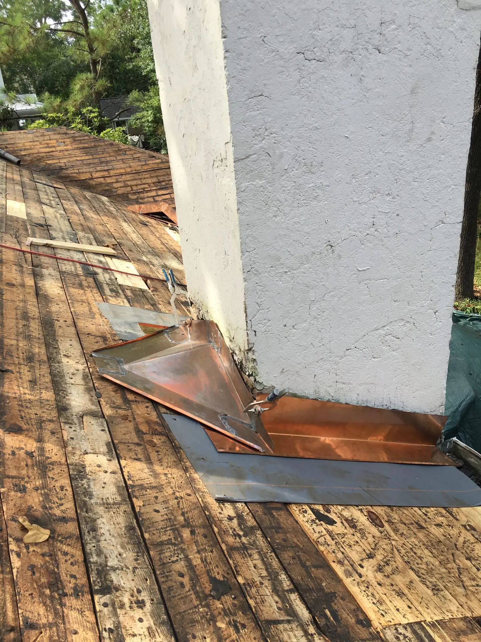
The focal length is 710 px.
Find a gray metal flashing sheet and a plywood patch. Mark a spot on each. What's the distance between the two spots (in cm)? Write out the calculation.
Gray metal flashing sheet: at (133, 319), depth ≈ 300.3 cm
Plywood patch: at (126, 277), depth ≈ 359.0 cm
Difference across the image ≈ 24.7 cm
Depth difference = 359.0 - 300.3 = 58.7 cm
Total distance = √(difference across the image² + depth difference²) = √(24.7² + 58.7²) = 63.7 cm
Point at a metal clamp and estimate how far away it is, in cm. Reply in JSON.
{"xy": [174, 293], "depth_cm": 287.1}
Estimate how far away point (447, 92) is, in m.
2.241
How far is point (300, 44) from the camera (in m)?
2.135
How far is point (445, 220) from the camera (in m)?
2.336
